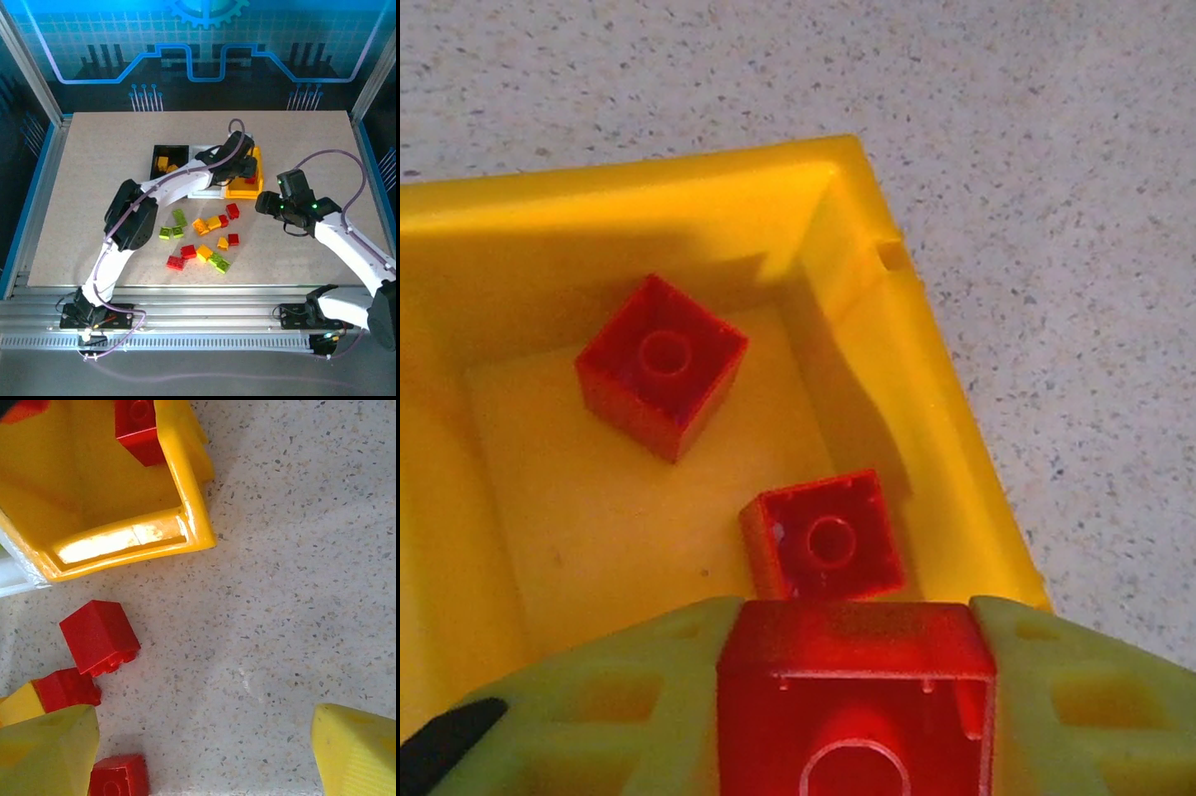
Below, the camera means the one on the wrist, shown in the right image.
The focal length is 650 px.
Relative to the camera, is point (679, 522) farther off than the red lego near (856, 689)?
Yes.
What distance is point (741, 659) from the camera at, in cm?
I'd estimate 7.2 centimeters.
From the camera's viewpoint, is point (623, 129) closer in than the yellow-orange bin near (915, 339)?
No.
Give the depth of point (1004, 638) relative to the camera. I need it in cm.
7.4 centimeters or so.
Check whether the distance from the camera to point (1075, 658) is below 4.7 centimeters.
No.
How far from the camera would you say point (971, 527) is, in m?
About 0.139 meters from the camera.
